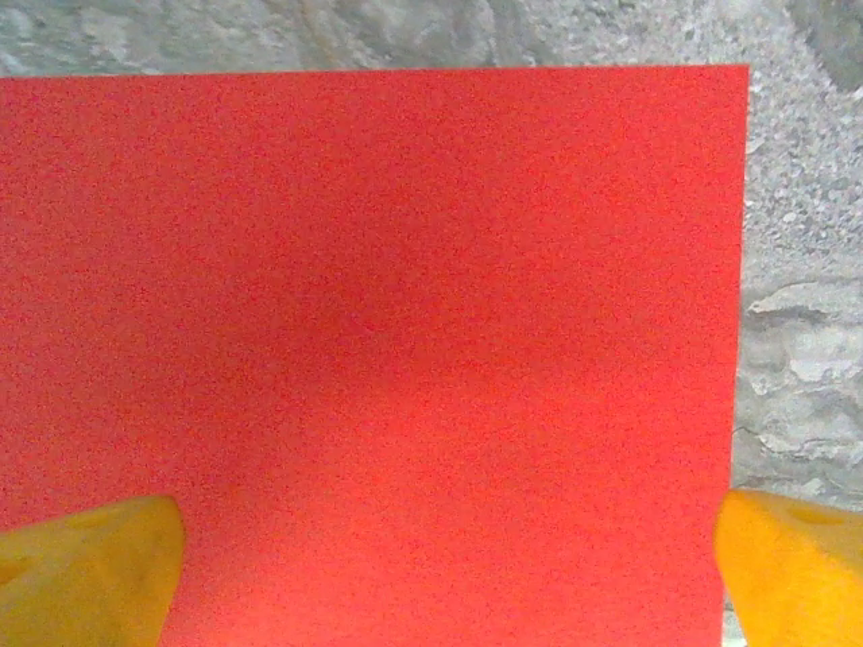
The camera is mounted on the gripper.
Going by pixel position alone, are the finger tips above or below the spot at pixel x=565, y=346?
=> below
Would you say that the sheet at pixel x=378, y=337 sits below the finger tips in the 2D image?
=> no
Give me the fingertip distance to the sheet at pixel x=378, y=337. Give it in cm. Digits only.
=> 4.7
